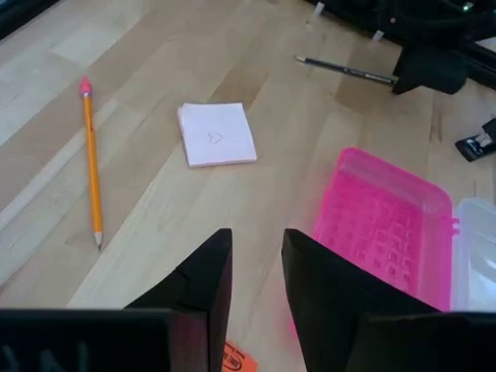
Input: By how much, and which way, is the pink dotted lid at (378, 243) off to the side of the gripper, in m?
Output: right: 0.150 m
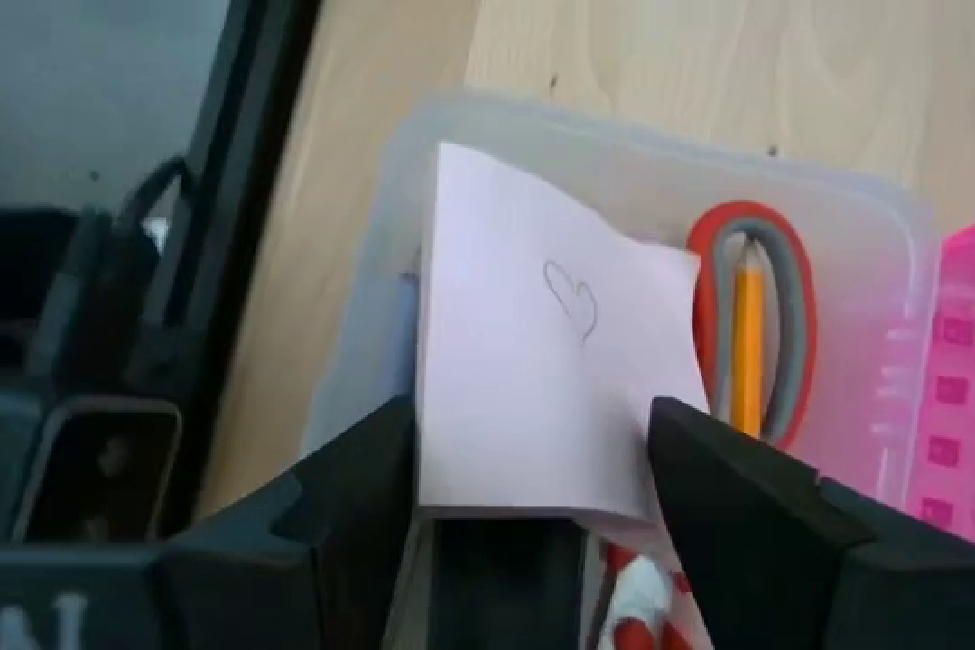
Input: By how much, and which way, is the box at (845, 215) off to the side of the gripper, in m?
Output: right: 0.091 m
